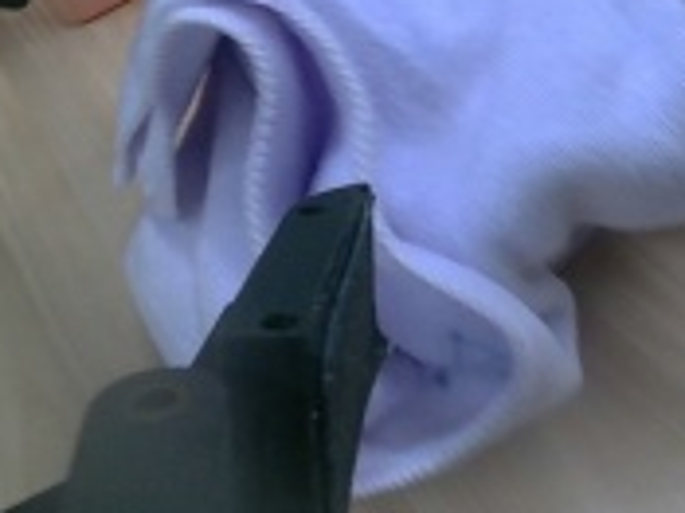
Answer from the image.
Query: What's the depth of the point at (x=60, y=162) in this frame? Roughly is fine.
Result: about 0.33 m
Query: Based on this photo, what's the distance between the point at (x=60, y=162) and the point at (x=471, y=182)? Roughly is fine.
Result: about 0.21 m
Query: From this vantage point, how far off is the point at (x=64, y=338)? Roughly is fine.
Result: about 0.27 m
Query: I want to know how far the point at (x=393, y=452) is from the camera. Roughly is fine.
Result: about 0.19 m
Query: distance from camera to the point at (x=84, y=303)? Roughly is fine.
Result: about 0.28 m
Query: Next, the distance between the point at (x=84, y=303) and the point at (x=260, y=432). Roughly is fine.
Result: about 0.22 m
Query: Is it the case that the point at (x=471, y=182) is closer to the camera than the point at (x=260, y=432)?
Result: no
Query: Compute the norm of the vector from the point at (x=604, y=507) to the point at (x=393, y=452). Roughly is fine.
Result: about 0.05 m
